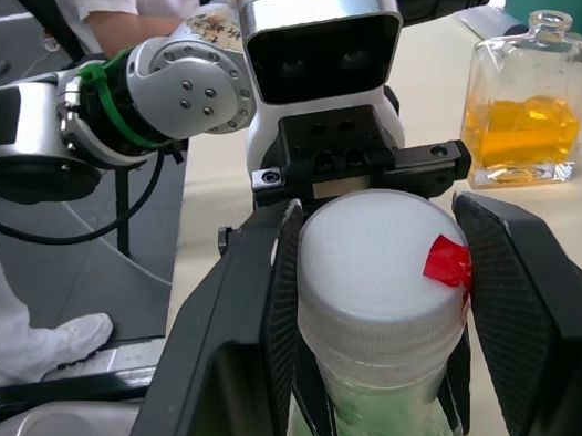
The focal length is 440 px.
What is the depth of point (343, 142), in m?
0.137
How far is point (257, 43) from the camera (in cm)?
10.6
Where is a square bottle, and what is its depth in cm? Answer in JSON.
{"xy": [531, 110], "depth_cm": 33.6}
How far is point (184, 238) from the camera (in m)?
0.345
